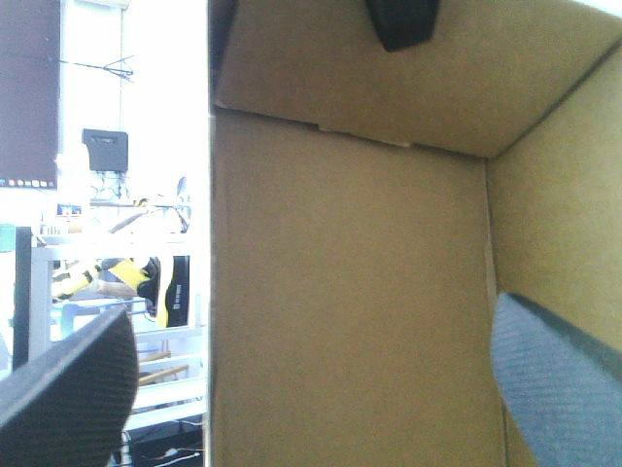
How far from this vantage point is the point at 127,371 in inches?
4.48

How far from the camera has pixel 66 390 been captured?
0.292 ft

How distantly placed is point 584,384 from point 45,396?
0.302 feet

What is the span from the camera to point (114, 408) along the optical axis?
10.8 centimetres

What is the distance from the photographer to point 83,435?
9.5cm

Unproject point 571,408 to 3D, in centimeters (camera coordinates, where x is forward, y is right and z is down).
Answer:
(8.8, 4.8, 3.6)

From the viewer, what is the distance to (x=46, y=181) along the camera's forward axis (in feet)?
11.255

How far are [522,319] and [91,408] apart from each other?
0.299 ft

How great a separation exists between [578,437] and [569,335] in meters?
0.018

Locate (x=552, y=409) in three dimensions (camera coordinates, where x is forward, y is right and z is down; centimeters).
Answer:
(9.4, 4.8, 3.9)

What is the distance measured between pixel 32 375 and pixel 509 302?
0.323ft

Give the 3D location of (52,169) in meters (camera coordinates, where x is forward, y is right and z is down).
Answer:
(3.465, -1.815, -0.284)

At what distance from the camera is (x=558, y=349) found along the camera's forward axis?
92mm

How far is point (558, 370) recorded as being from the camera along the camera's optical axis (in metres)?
0.092

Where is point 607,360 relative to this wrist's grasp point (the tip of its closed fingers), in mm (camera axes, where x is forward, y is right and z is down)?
(-35, 51, -5)

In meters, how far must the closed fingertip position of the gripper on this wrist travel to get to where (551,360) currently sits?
0.053

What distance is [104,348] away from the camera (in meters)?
0.103

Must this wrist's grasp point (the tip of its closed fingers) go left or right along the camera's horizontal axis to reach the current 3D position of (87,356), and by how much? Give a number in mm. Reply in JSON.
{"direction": "left", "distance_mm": 45}

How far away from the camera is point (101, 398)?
10.2 centimetres
